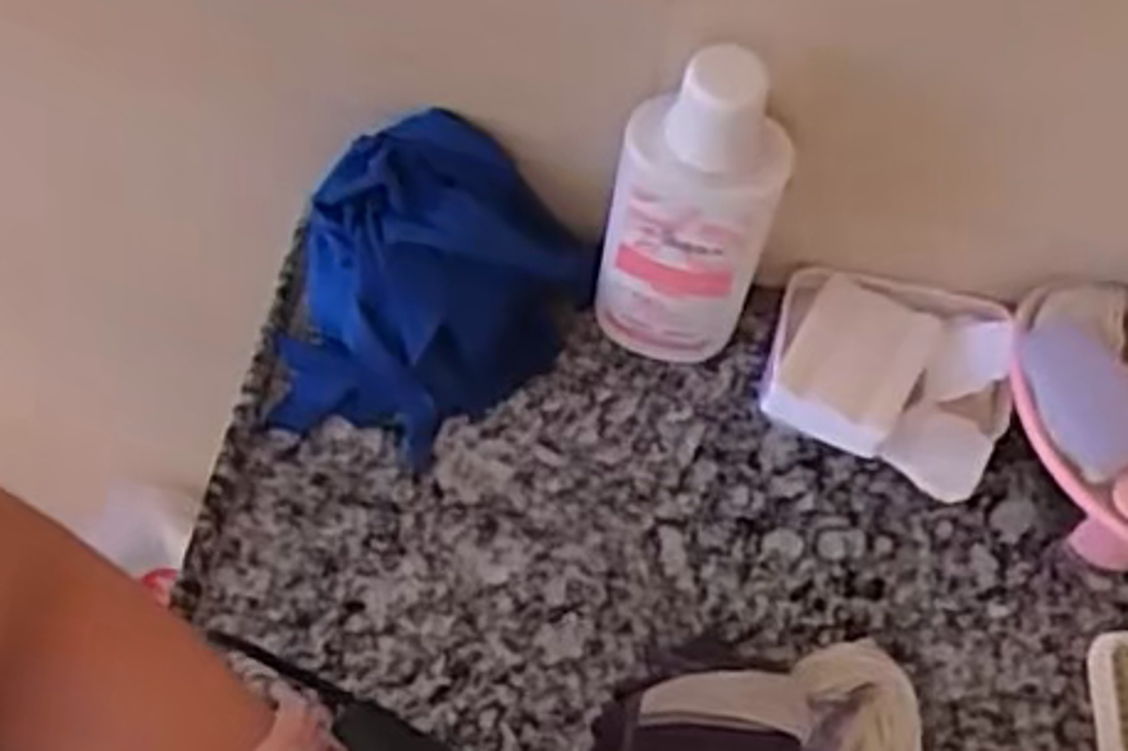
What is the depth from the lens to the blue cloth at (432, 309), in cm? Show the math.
Edge pixels: (491, 134), (404, 454)
Actual span across the line of sight ≈ 17.7 cm
Span in pixels = √((491 - 404)² + (454 - 134)²) = 332 px
Focal length ≈ 1450 px
Distance = focal length × actual span / span in pixels = 1450 × 17.7 / 332 = 77.3 cm
